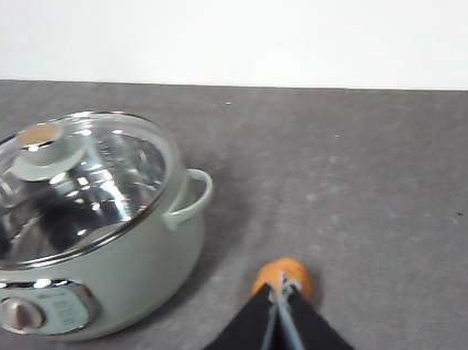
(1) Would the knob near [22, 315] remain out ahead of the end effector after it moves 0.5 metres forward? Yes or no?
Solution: No.
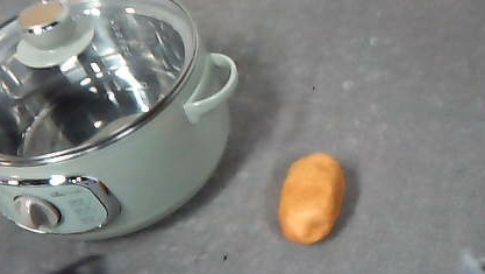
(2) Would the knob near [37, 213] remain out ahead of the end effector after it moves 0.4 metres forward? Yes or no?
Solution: No.
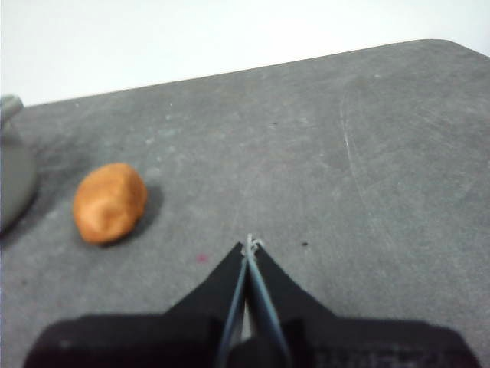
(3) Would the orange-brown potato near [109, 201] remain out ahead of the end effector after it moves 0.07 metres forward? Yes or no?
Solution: Yes.
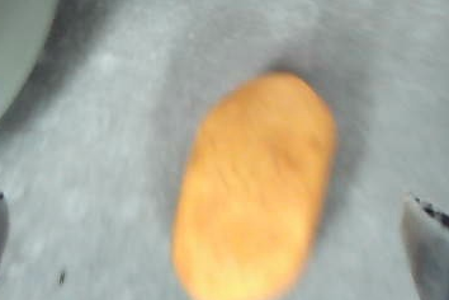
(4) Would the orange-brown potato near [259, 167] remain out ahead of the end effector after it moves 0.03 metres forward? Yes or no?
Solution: Yes.
